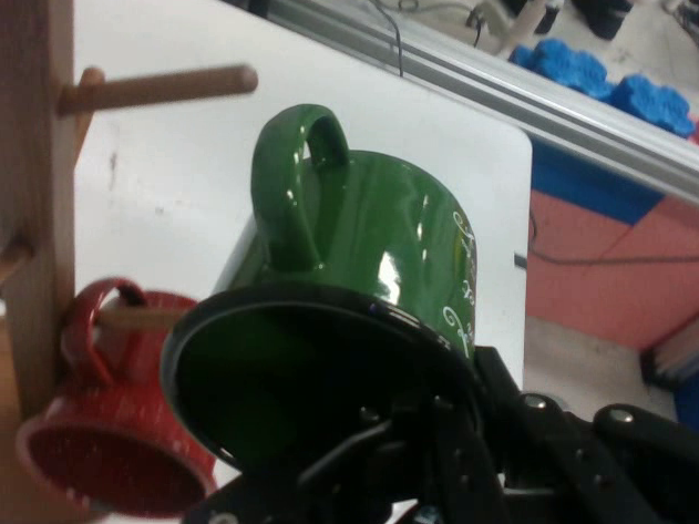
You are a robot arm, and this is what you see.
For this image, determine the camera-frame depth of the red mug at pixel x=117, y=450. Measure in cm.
38.2 cm.
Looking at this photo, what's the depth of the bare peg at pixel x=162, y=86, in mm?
198 mm.
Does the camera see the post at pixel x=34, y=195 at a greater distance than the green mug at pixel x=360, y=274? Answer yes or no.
Yes.
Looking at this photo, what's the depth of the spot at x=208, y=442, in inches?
7.2 in.
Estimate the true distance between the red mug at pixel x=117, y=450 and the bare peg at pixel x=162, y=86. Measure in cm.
25.4 cm.
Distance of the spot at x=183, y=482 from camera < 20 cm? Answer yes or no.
No.
